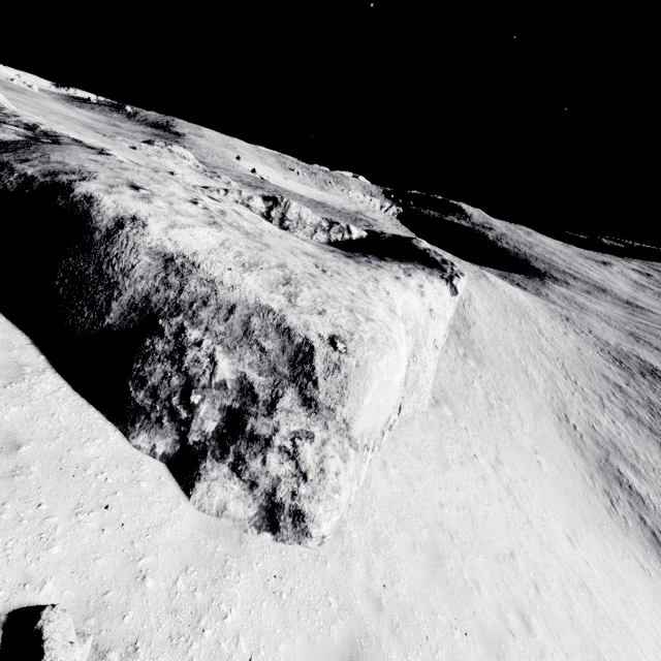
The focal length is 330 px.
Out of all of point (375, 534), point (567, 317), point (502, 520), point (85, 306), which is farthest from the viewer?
point (567, 317)

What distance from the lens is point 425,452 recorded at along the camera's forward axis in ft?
43.4

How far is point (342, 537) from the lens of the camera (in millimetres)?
6605

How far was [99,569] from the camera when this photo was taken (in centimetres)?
384

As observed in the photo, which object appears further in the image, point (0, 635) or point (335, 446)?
point (335, 446)

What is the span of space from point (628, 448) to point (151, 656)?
4647 cm

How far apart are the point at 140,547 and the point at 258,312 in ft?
13.5

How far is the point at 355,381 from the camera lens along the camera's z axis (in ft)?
22.7

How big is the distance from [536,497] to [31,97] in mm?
110483

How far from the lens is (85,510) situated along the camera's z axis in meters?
4.21

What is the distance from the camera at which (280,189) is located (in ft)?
233

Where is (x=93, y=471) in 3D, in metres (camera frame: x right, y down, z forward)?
(-3.33, 1.98, 4.65)

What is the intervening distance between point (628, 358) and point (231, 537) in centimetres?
7567

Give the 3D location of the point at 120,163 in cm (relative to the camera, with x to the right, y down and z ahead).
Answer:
(-569, -451, 895)

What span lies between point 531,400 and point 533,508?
18.4 metres

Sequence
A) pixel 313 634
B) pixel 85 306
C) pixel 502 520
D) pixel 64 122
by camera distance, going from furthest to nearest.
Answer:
pixel 64 122, pixel 502 520, pixel 85 306, pixel 313 634

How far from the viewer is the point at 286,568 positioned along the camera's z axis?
17.4ft

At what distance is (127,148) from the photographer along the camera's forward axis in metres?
26.1

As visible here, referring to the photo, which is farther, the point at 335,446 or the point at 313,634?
the point at 335,446

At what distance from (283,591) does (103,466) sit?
3.24 meters

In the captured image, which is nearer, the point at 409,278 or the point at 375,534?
the point at 375,534

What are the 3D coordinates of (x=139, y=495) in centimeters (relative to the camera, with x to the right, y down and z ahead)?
(-275, 238, 478)

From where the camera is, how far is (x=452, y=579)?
784cm
